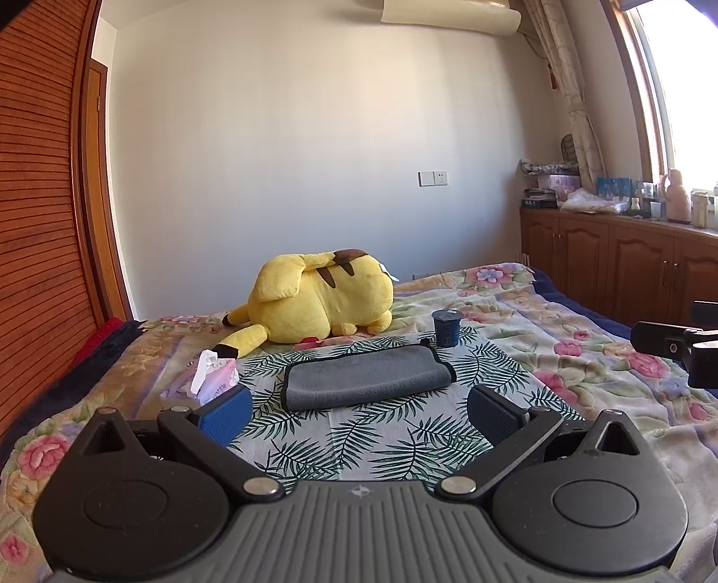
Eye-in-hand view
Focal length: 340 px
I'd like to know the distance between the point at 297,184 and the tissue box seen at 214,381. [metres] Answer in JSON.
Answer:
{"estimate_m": 1.447}
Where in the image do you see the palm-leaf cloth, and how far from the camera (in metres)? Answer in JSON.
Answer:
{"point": [359, 442], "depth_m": 0.440}
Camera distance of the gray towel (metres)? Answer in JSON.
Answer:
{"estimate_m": 0.601}
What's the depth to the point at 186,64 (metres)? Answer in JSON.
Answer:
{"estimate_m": 1.373}
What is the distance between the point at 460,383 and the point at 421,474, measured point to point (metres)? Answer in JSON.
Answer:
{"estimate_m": 0.230}
